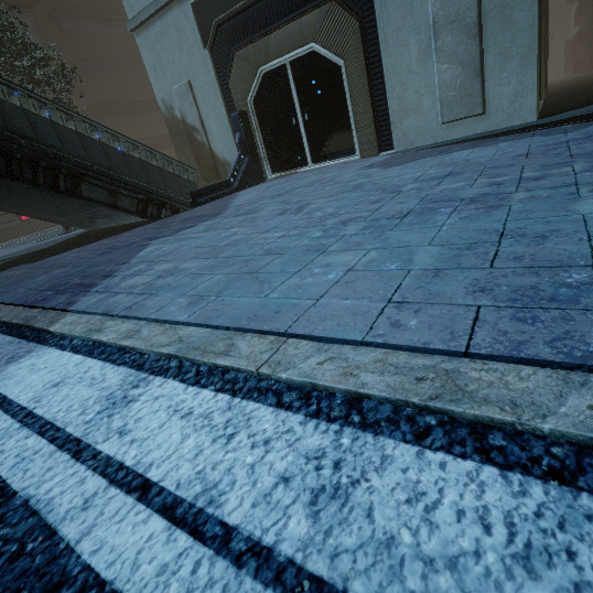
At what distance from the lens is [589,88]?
43.8ft

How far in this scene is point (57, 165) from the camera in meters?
6.91

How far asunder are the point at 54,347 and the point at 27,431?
1.18 m

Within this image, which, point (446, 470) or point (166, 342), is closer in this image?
point (446, 470)

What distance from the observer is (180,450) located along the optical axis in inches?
50.6

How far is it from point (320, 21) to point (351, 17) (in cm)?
88

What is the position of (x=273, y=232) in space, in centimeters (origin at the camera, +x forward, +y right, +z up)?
(409, -26, 75)

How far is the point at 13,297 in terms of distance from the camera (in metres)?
4.46

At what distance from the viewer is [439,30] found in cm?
800

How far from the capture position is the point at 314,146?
11.0 metres

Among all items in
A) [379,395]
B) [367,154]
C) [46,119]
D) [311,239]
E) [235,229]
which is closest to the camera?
[379,395]

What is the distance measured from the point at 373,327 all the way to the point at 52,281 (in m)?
4.87

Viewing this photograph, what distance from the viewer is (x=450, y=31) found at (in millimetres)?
7909

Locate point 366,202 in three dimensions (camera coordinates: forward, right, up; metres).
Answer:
(4.32, 0.86, 1.16)

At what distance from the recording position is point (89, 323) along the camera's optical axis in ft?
9.19

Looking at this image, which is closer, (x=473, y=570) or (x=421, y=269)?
(x=473, y=570)

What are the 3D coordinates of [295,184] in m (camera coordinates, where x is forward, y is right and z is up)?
(8.40, -0.02, 2.69)

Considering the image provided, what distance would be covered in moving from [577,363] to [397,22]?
1004cm

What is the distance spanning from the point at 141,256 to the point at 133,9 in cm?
1243

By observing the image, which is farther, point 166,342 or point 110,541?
point 166,342

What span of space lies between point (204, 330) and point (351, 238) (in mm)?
1539

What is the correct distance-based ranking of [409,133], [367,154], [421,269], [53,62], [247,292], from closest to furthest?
1. [421,269]
2. [247,292]
3. [409,133]
4. [367,154]
5. [53,62]

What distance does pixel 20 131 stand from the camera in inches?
264
